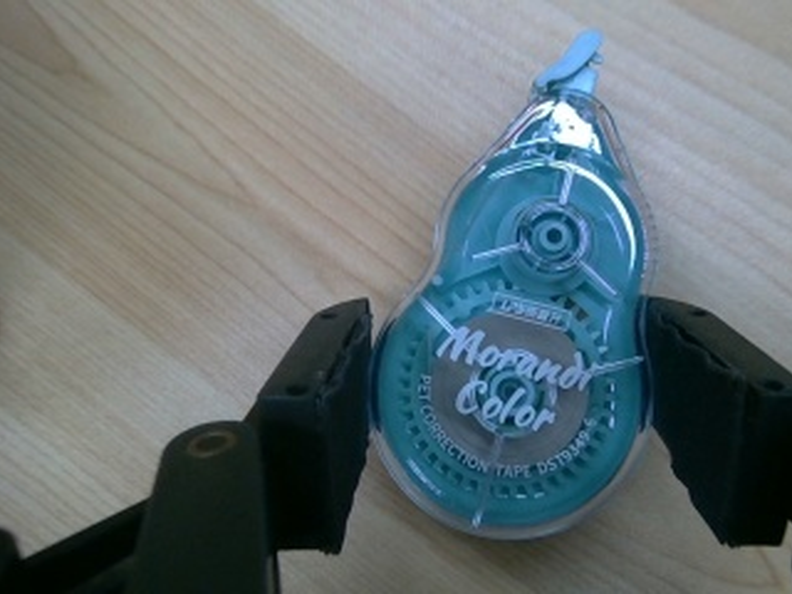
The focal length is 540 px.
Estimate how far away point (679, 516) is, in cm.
11.5
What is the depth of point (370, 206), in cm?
12.1
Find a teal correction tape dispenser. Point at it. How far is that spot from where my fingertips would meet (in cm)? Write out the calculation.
Where the fingertips would meet: at (502, 328), depth ≈ 11.2 cm
Teal correction tape dispenser: at (513, 402), depth ≈ 8.3 cm
Ahead = object depth - fingertip depth = 8.3 - 11.2 = -2.9 cm
Right of the fingertips ≈ -0.1 cm
Down from the fingertips ≈ 1.0 cm
Total distance = √(ahead² + right² + down²) = √((-2.9)² + (-0.1)² + 1.0²) = 3.1 cm
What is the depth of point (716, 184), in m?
0.12
